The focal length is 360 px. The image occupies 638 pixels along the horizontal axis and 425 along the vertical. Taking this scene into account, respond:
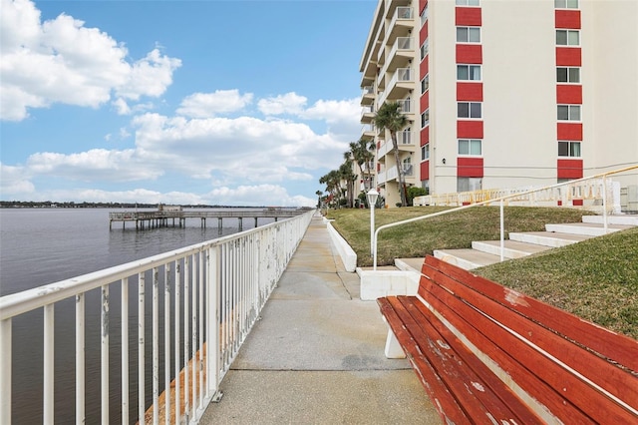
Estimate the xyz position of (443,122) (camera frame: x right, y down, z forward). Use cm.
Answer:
(848, -616, 2472)

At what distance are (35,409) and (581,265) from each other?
26.9 ft

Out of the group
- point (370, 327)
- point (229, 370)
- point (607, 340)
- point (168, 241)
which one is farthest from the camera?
point (168, 241)

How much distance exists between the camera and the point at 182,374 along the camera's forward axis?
3520mm

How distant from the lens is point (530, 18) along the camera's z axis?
24.5 metres

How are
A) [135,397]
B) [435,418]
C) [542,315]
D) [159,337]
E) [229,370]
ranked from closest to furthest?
[542,315] → [435,418] → [229,370] → [135,397] → [159,337]

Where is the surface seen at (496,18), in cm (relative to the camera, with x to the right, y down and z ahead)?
(1207, -1315, 2455)

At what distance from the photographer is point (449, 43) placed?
81.3 feet

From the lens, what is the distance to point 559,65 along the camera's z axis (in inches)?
968

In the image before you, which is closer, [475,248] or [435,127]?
[475,248]

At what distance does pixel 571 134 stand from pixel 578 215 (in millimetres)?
17861

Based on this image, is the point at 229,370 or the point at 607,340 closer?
the point at 607,340

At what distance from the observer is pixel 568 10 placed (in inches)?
965

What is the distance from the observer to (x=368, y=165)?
160ft

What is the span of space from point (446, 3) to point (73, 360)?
2795 cm

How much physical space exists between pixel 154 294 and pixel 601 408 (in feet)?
6.93

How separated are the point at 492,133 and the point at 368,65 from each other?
23026 mm

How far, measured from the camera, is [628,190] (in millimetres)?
18641

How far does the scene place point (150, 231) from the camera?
2667 inches

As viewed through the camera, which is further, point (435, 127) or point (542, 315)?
point (435, 127)

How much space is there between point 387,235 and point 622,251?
6799 mm

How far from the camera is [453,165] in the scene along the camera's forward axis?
24.6m

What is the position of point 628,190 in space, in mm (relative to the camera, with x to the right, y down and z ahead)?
(15942, -1155, 18641)
